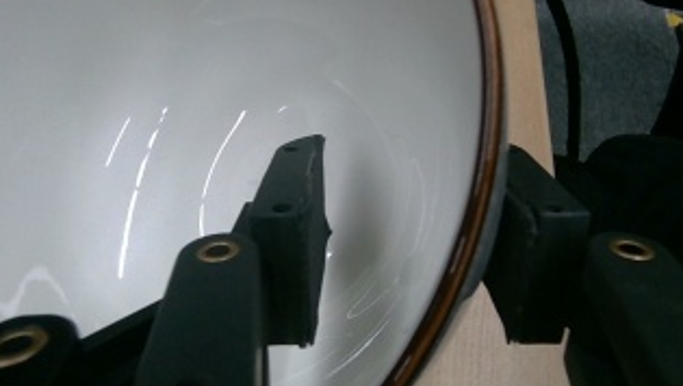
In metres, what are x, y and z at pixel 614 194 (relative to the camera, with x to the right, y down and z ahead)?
(0.177, 0.001, 0.293)

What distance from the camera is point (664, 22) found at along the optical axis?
1.025m

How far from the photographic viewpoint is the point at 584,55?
3.215ft

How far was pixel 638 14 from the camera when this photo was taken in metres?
1.039

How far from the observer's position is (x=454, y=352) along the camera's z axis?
0.170 m

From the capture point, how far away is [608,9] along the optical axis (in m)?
1.047

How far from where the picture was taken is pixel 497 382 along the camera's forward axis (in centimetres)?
16.4

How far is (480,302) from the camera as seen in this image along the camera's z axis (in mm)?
178

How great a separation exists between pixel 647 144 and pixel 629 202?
0.056 meters

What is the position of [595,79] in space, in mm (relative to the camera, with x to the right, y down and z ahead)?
(529, -237, 947)

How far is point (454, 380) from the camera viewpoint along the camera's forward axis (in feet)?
0.541

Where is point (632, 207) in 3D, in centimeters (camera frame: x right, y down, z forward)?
(18.2, 0.9, 28.3)

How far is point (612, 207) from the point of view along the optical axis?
287 mm

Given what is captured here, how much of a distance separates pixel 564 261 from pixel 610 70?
3.490ft

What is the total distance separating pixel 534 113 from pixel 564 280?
0.164 metres

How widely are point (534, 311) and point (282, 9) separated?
11.6 cm
